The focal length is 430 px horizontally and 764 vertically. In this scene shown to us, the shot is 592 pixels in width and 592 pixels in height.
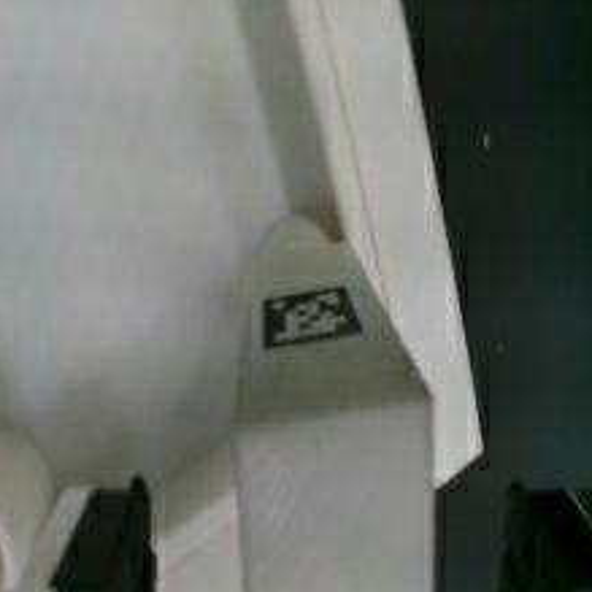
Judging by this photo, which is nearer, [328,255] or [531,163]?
[328,255]

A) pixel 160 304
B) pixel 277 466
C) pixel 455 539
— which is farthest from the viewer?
pixel 455 539

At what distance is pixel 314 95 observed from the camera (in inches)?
4.92

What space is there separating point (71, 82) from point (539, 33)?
0.159 meters

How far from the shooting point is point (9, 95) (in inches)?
5.40

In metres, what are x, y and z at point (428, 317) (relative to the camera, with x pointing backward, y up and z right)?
(-0.131, -0.004, 0.041)

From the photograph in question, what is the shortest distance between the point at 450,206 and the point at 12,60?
150 mm

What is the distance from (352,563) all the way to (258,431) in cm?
2.0

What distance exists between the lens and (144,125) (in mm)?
141

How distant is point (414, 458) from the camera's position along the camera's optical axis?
0.068 metres

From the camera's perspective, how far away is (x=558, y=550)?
0.232 feet

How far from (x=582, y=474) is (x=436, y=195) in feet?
0.362

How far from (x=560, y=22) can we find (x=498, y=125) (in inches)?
1.13

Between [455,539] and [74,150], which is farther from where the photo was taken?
[455,539]

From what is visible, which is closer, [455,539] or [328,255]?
[328,255]

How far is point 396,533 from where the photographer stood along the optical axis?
7.0 centimetres

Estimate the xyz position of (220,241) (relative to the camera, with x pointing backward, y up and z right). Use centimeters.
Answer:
(-14.8, 1.1, -2.6)

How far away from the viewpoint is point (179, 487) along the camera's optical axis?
0.145 meters

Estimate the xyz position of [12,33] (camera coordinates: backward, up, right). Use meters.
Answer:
(-0.135, 0.046, -0.089)

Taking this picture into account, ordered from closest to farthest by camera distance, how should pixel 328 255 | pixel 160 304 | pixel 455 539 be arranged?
pixel 328 255 < pixel 160 304 < pixel 455 539

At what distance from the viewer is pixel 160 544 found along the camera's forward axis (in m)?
0.135

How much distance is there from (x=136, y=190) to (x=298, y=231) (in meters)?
0.055

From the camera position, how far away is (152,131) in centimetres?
14.2
